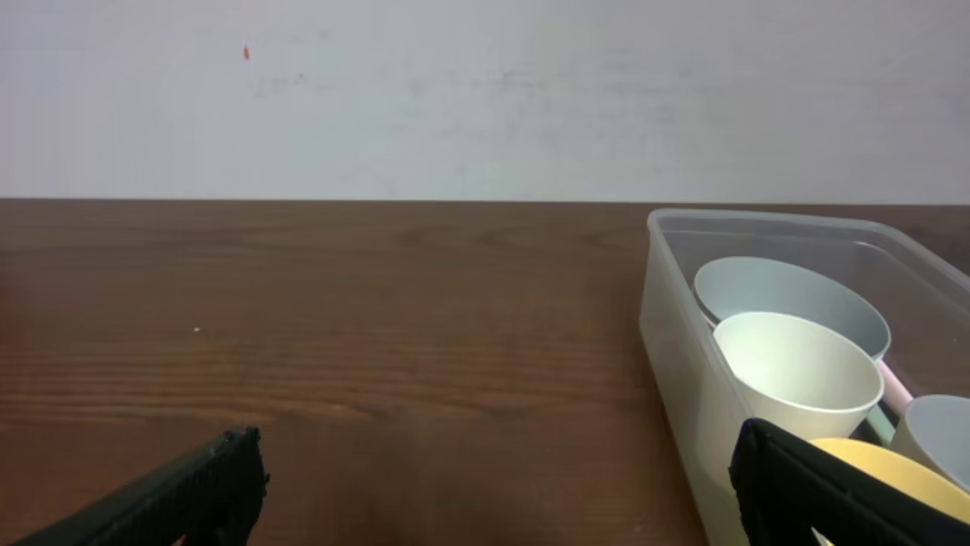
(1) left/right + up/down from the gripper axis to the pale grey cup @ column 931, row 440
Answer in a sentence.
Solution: To center the pale grey cup @ column 931, row 440 on the tool axis, the gripper moves 19.1 centimeters to the right and 8.4 centimeters down.
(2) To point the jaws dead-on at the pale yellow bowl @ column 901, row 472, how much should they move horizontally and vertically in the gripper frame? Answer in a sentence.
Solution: It's 16.5 centimeters to the right and 8.4 centimeters down.
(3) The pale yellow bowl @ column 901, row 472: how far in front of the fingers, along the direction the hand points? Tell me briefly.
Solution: About 6.9 centimeters along the axis.
